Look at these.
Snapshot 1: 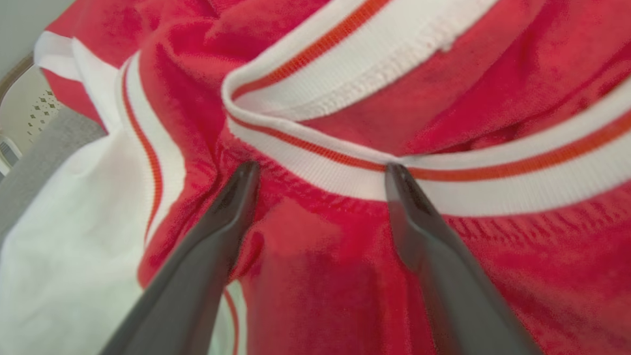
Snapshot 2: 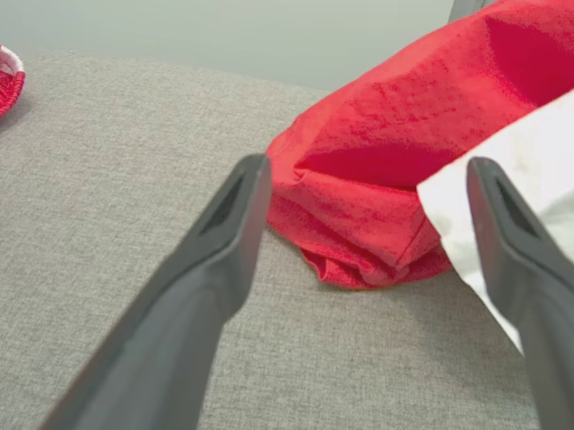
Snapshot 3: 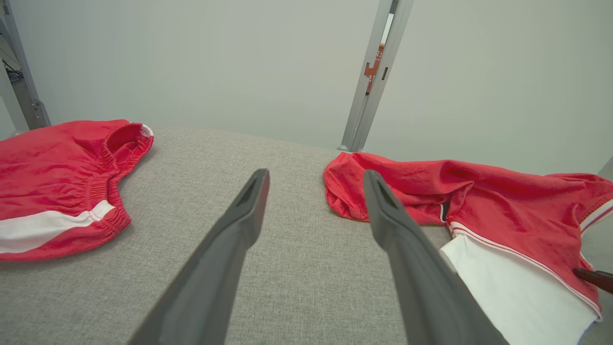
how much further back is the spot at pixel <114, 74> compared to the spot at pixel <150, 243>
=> 47.0 cm
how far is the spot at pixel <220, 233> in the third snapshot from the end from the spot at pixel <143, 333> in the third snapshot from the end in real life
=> 2.7 cm
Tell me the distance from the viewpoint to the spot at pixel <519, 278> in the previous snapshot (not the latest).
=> 7.6 cm
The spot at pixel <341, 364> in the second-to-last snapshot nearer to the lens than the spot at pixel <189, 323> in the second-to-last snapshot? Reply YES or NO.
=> NO
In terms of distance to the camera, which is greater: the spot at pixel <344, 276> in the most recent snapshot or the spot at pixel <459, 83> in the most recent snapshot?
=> the spot at pixel <459, 83> in the most recent snapshot
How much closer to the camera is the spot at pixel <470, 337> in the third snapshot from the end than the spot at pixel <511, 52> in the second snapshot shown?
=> 12.4 cm
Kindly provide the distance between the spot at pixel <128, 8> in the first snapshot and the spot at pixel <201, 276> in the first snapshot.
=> 12.5 cm
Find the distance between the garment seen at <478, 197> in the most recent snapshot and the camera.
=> 28.8 cm
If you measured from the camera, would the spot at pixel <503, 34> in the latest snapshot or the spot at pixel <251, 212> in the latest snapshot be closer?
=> the spot at pixel <251, 212> in the latest snapshot
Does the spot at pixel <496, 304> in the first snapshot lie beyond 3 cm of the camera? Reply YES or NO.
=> YES
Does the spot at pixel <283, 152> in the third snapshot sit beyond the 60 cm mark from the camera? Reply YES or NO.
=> NO
